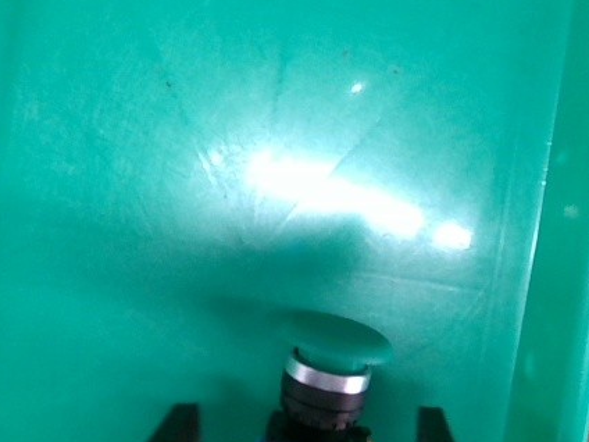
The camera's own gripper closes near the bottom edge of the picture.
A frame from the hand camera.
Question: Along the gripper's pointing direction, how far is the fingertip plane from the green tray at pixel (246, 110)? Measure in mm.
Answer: 47mm.

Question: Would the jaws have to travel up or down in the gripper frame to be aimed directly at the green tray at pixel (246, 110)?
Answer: Up.

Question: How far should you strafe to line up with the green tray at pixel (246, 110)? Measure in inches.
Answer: 1.0in left.

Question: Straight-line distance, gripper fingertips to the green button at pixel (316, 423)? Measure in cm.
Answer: 1.3cm.

